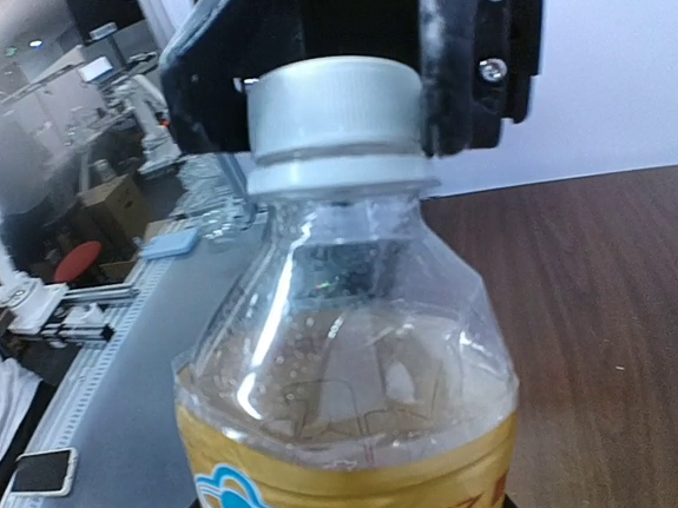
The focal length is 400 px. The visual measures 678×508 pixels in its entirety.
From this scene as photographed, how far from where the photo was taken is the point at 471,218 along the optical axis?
1.958ft

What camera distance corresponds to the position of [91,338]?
2.196 feet

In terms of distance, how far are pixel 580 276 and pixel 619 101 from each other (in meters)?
0.330

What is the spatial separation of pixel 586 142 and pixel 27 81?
4.275 meters

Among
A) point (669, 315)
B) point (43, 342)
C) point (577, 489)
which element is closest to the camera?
point (577, 489)

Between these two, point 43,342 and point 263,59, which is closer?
point 263,59

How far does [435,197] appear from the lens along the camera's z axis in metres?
0.672

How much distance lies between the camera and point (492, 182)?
65.4 cm

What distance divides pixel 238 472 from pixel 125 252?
2.812 meters

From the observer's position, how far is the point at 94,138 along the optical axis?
2874 mm

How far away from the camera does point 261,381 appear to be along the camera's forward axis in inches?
2.32

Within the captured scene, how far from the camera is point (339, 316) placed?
0.061 m

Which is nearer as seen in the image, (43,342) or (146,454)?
(146,454)

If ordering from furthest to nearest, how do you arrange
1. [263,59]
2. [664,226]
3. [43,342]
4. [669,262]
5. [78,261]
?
1. [78,261]
2. [43,342]
3. [664,226]
4. [669,262]
5. [263,59]

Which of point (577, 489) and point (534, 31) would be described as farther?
point (577, 489)

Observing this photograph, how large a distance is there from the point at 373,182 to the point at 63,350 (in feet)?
3.073

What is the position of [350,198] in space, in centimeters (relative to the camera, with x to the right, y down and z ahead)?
(0.2, -0.9, 6.1)

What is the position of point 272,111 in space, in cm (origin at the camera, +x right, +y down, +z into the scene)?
(-1.1, -2.4, 6.3)

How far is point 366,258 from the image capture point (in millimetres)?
63

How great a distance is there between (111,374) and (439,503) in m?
0.693

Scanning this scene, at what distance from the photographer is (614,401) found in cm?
31.1

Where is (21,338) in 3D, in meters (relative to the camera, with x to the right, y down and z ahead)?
(-0.797, 0.215, 0.772)

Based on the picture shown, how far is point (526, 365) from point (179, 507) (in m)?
0.420
